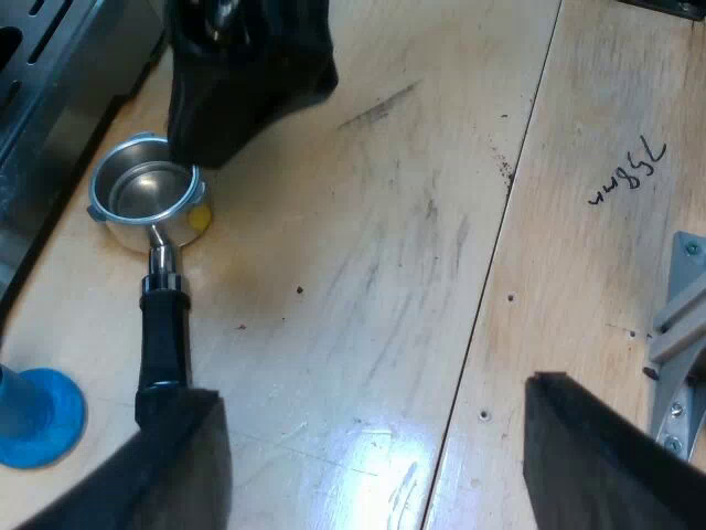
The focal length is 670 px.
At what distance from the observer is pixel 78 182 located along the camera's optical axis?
404mm

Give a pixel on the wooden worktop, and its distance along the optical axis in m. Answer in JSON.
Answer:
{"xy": [364, 220], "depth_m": 0.404}

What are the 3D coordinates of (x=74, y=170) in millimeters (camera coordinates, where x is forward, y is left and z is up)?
(393, 167, 65)

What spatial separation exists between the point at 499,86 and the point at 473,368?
198mm

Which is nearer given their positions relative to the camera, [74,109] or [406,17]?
[74,109]

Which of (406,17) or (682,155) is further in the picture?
(406,17)

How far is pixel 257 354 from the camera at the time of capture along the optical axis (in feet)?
1.202

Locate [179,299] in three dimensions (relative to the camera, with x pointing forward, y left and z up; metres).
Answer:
(0.356, 0.097, -0.009)

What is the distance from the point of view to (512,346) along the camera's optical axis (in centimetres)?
37.2

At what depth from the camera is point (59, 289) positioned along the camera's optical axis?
0.379 m

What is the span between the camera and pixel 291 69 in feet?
0.646

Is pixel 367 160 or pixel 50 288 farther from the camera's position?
pixel 367 160

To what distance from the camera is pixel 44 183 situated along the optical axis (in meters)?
0.366

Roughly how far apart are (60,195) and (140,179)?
46 mm

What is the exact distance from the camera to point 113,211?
37.2 cm

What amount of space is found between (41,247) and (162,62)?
0.151m

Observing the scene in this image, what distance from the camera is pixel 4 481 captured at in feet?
1.099

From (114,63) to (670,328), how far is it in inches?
13.79
